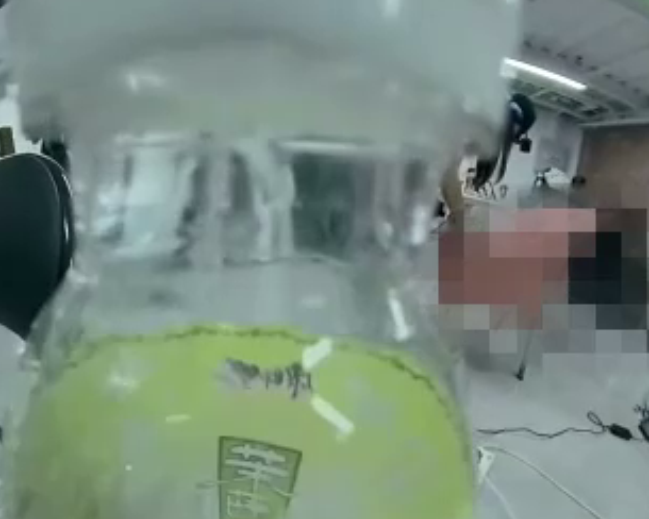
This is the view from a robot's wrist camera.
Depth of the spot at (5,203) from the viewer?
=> 23.2 centimeters.
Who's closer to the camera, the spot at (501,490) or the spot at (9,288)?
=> The spot at (9,288).
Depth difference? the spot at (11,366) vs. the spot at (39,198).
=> 72.2 centimeters.
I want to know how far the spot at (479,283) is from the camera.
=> 151.2 centimeters.
